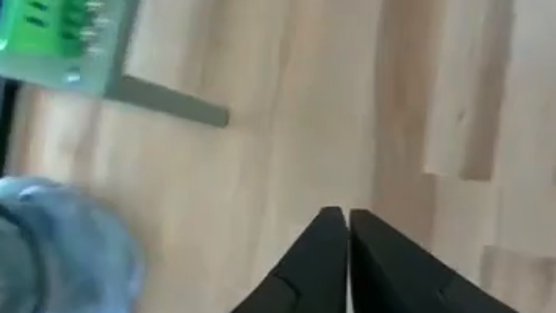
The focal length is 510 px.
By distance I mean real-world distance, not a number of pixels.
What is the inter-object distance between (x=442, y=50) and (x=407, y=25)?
0.097 feet

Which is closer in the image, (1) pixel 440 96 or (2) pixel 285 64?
(1) pixel 440 96

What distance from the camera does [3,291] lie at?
0.291 meters

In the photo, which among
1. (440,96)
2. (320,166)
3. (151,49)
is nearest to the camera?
(440,96)

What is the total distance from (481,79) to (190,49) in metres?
0.221

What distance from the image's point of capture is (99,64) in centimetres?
26.5

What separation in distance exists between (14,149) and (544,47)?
440 millimetres

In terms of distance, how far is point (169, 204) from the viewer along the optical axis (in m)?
0.405

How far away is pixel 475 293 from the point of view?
6.8cm

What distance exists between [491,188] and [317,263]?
273 mm

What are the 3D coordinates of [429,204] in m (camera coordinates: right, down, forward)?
(0.101, 0.031, 0.332)

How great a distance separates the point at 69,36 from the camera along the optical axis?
262 mm

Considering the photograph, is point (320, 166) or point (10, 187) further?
point (10, 187)

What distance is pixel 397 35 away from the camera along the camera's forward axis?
34.6 cm

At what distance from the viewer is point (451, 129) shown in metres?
0.329

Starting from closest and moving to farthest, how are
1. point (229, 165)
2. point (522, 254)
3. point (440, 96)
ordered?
1. point (522, 254)
2. point (440, 96)
3. point (229, 165)

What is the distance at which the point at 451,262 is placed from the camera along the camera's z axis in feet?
1.065

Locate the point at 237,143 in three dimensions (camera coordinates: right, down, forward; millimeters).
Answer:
(-30, -10, 386)

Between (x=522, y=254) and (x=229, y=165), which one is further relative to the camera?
(x=229, y=165)

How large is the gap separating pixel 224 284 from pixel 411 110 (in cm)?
18.7

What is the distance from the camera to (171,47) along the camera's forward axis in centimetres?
41.3

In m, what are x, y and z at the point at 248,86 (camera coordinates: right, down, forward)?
(-0.022, -0.053, 0.386)

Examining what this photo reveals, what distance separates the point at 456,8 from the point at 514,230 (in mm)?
150
